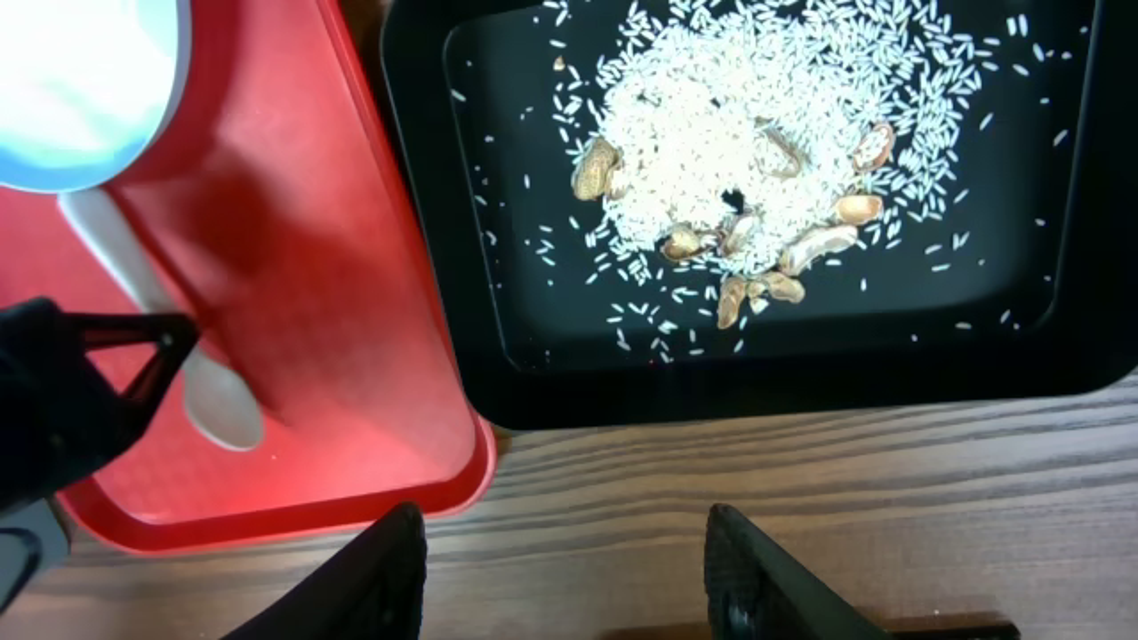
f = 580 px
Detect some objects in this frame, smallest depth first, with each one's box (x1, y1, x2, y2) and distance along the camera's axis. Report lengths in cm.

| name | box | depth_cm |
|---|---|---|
| black tray | [381, 0, 1138, 428] | 24.4 |
| red tray | [0, 0, 496, 555] | 28.0 |
| white spoon | [59, 188, 263, 452] | 32.2 |

